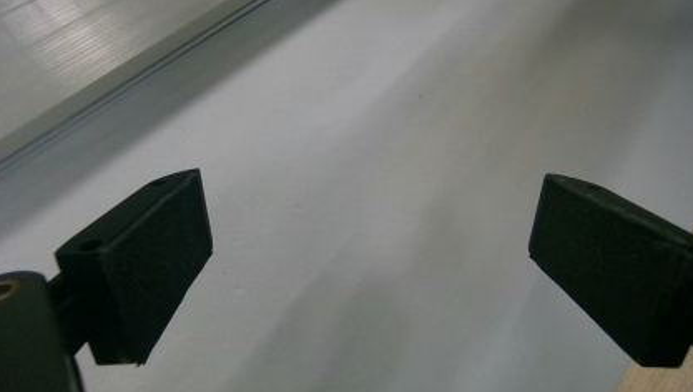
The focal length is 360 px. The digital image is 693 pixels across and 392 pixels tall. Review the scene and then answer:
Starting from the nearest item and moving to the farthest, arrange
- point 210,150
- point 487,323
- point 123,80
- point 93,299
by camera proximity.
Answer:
point 93,299 < point 487,323 < point 210,150 < point 123,80

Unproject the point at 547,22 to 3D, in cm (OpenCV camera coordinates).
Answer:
(12.4, -10.7, 22.2)

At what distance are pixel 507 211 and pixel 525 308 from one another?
4.1 centimetres

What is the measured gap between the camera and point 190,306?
14.1 cm

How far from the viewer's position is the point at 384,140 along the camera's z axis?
0.592ft

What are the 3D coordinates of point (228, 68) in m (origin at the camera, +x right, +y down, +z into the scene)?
(-0.071, -0.077, 0.217)

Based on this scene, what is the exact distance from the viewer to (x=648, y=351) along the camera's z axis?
0.062 meters

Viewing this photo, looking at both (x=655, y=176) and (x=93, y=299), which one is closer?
(x=93, y=299)

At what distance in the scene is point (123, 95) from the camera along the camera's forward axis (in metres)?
0.209

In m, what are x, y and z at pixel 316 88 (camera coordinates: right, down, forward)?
(-0.017, -0.060, 0.203)

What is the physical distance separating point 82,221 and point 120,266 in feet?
0.414

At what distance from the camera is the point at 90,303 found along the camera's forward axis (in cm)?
6.6

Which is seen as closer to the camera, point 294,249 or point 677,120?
point 294,249

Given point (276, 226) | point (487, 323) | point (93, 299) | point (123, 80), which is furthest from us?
point (123, 80)

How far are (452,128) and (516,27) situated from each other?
95 mm

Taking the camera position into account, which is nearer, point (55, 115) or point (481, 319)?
point (481, 319)

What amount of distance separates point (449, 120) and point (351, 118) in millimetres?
50

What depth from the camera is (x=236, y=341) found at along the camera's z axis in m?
0.133

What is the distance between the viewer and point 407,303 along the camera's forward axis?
0.450 ft

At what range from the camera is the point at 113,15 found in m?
0.230

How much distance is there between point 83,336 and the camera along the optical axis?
67 mm

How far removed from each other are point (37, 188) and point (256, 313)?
13.5 cm

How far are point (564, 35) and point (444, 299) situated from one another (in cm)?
18.2
